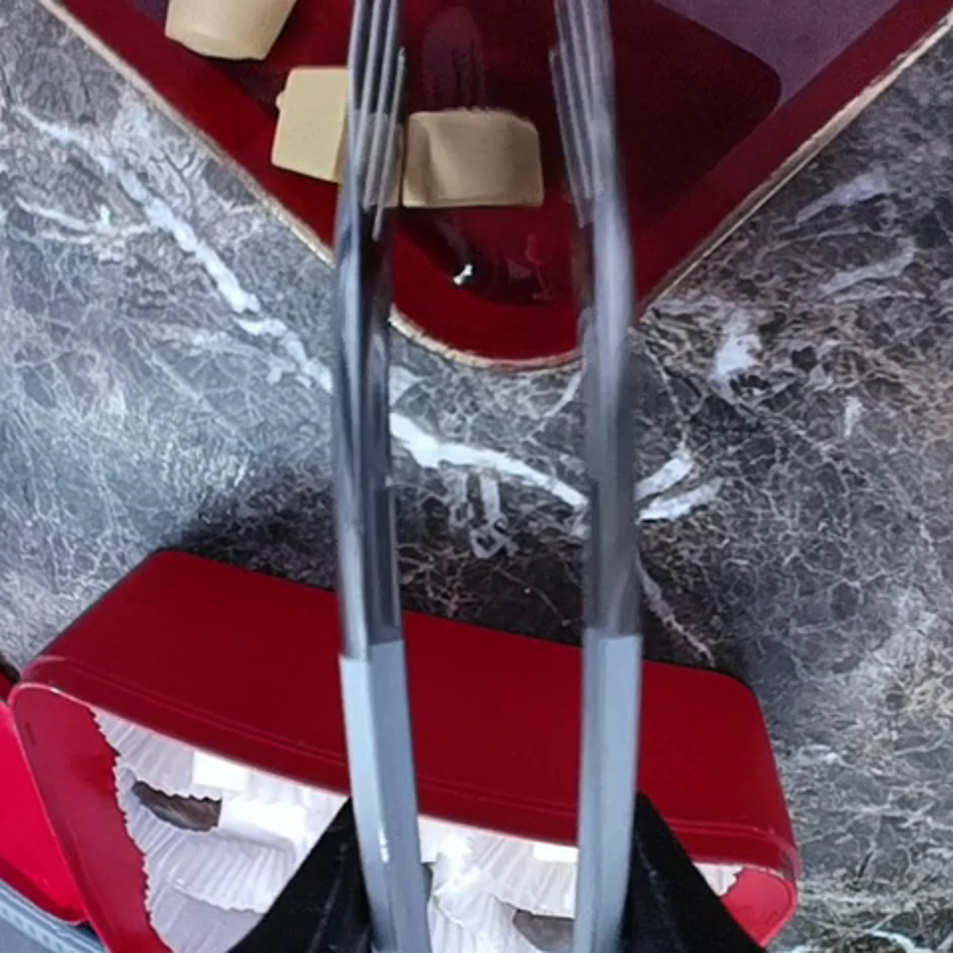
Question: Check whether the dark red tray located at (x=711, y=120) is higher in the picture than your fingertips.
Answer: Yes.

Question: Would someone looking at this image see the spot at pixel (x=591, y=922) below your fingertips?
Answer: Yes.

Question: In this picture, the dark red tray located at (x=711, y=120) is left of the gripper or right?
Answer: Looks like right.

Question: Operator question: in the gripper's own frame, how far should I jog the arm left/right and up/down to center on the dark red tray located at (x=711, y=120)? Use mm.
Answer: Move the gripper 41 millimeters right and 100 millimeters up.

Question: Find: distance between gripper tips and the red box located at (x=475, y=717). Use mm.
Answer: 44 millimeters in a straight line.

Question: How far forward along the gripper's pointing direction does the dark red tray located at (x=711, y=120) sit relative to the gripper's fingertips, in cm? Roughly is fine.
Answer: Around 7 centimeters forward.

